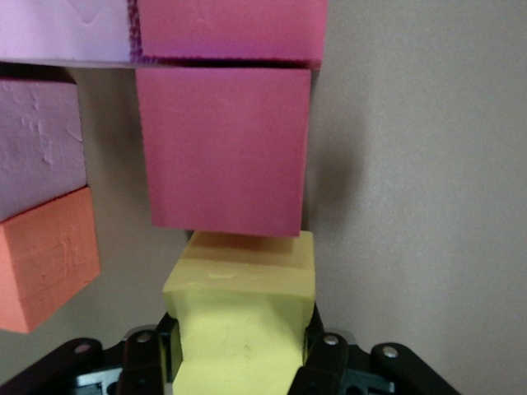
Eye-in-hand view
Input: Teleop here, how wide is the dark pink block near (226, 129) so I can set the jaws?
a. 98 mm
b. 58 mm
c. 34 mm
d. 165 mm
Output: b.
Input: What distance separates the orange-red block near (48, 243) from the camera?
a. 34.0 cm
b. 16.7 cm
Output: b.
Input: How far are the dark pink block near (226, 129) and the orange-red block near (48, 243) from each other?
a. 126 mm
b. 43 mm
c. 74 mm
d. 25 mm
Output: a.
